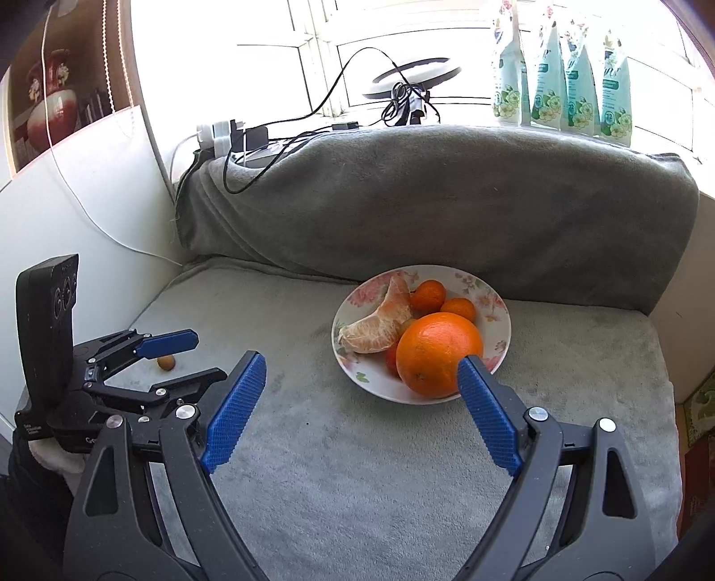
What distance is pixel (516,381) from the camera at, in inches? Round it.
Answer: Approximately 8 inches.
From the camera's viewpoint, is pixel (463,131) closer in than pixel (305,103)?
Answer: Yes.
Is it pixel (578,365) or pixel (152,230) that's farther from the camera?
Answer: Pixel (152,230).
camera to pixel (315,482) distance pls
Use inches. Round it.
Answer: Approximately 7 inches.
